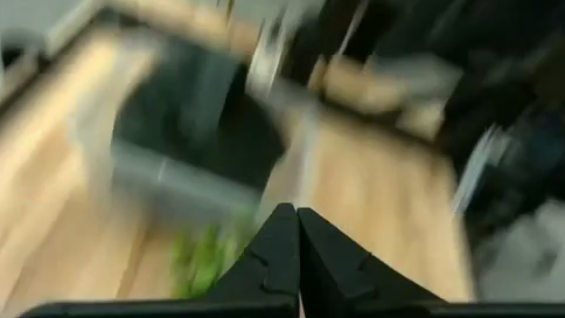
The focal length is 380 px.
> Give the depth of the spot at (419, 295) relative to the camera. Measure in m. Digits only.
0.061
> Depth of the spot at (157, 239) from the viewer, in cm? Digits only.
46.0
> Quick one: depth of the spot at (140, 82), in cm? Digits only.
42.2
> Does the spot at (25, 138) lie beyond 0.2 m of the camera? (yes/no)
yes
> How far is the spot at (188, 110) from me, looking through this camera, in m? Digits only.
0.417
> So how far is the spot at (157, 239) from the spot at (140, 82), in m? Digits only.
0.190
